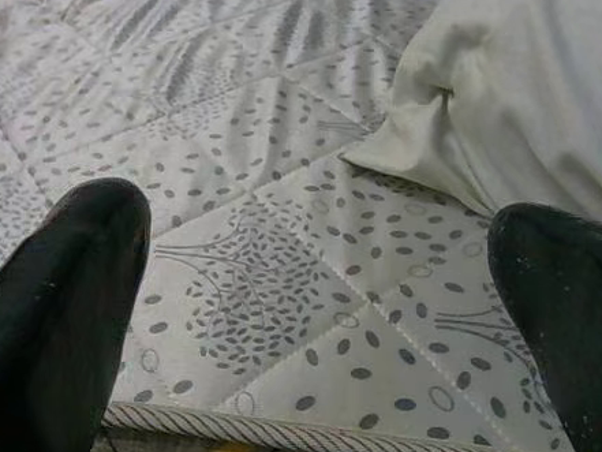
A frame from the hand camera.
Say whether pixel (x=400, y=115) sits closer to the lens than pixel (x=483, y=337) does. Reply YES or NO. NO
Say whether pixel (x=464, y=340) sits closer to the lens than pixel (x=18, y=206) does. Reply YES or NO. YES
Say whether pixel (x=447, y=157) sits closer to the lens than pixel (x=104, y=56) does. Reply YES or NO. YES
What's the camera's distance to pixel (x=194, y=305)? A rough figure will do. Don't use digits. Twenty-seven centimetres
